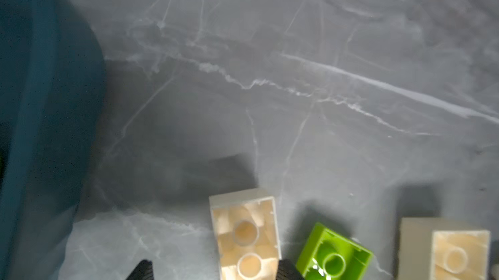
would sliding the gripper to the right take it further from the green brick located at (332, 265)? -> No
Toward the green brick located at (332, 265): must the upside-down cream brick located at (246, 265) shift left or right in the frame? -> right
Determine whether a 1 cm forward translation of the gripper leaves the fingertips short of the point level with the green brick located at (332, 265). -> Yes
